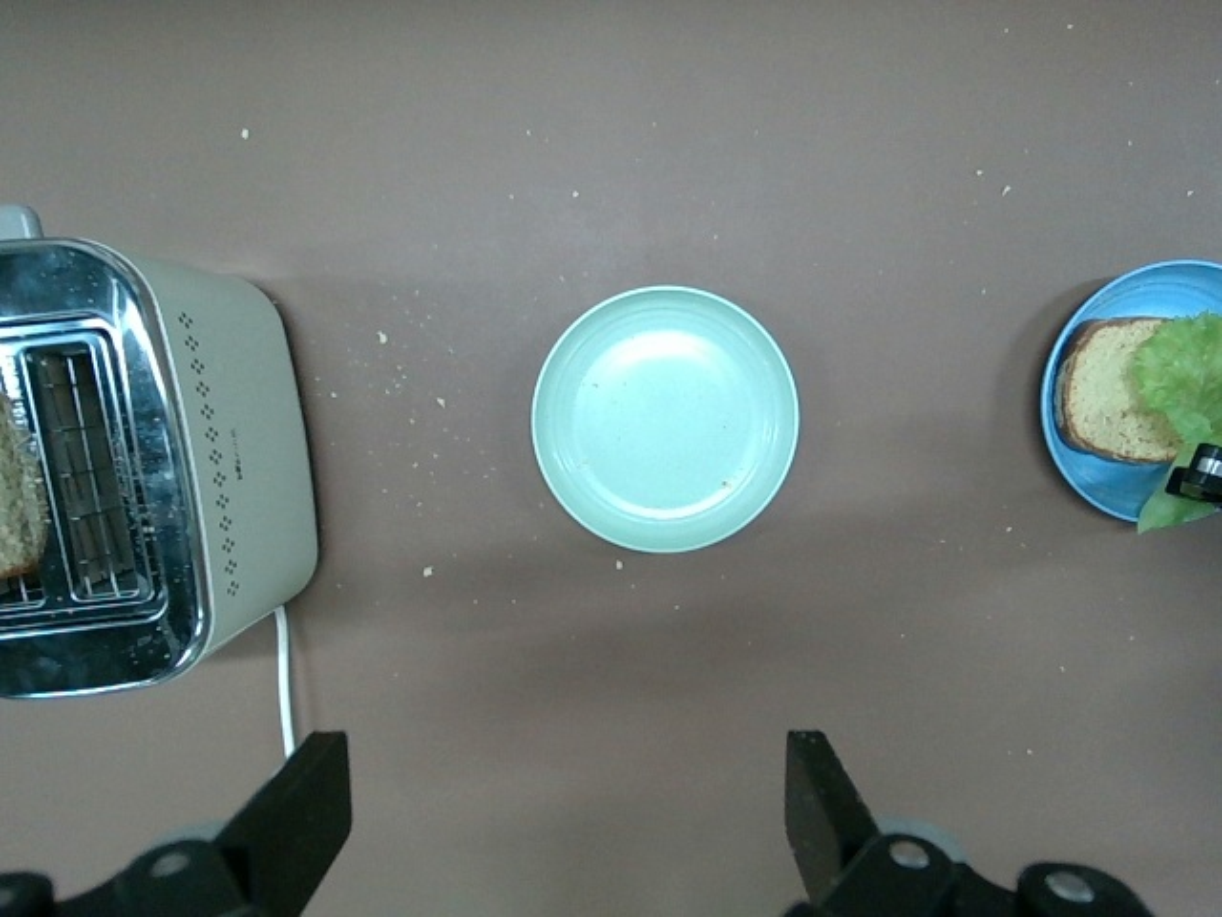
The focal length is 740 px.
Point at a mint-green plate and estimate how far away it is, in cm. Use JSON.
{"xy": [663, 421], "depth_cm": 56.7}
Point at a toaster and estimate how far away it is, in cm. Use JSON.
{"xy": [230, 480], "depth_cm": 43.6}
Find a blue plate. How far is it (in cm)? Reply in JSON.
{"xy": [1070, 455], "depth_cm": 56.7}
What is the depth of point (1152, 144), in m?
0.55
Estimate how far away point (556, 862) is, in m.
0.62
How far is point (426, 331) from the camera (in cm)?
56.2
